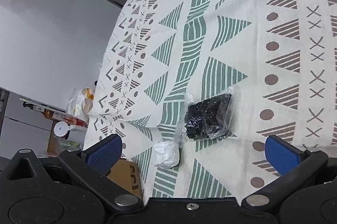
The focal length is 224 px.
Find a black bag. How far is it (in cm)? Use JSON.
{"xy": [208, 115], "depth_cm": 27.1}
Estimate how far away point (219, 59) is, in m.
0.327
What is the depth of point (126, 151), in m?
0.458
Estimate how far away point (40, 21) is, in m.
1.241
